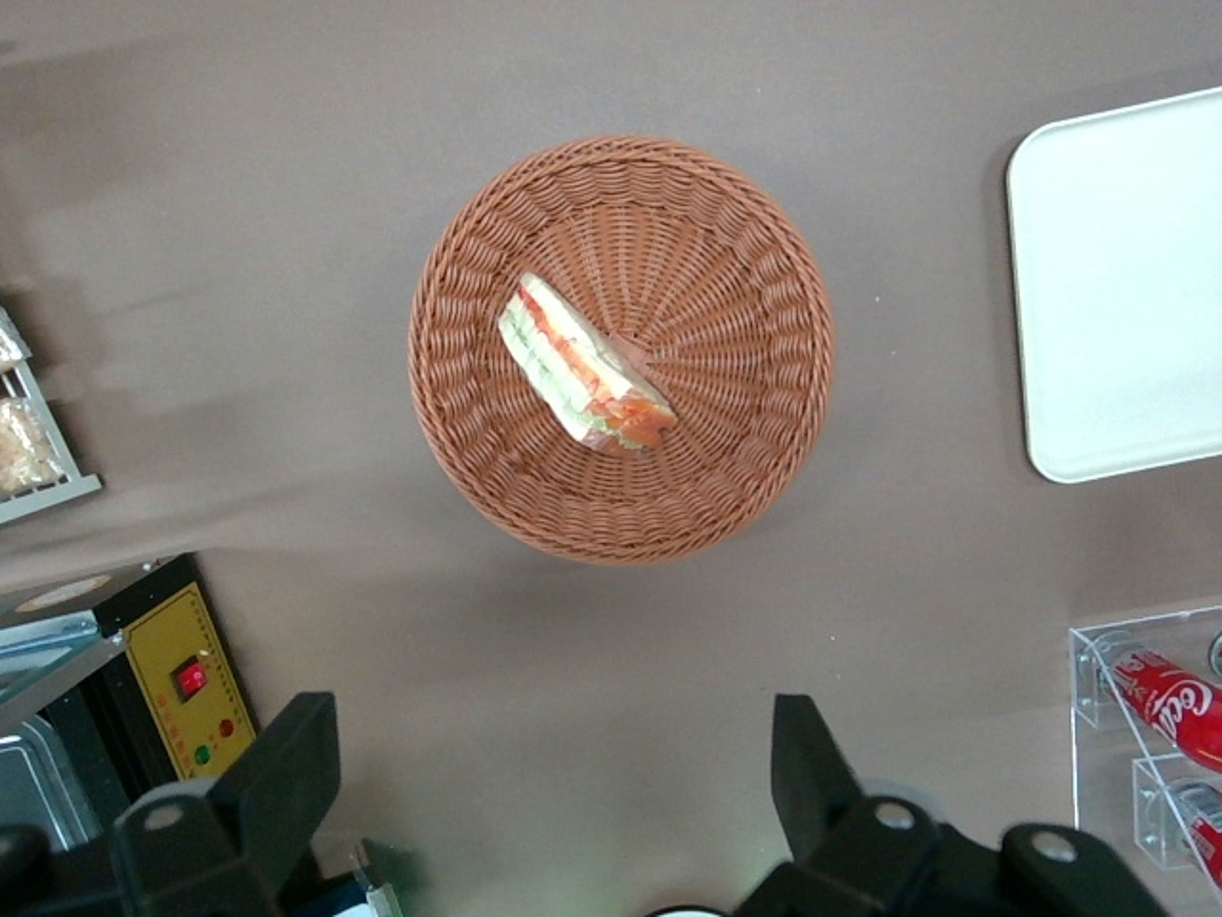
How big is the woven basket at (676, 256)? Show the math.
Real size ≈ 29.2 cm
Edge pixels: (611, 563), (631, 135)
Apparent size = √((631 − 611)² + (563 − 135)²) = 428 px
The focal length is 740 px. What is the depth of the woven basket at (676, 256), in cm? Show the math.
Depth = focal length × real size ÷ apparent size = 740 × 29.2 ÷ 428 = 50.5 cm
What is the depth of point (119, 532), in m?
0.600
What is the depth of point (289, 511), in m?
0.596
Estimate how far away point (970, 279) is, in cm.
55.0
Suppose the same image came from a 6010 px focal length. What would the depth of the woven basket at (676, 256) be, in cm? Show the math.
Depth = focal length × real size ÷ apparent size = 6010 × 29.2 ÷ 428 = 410.0 cm
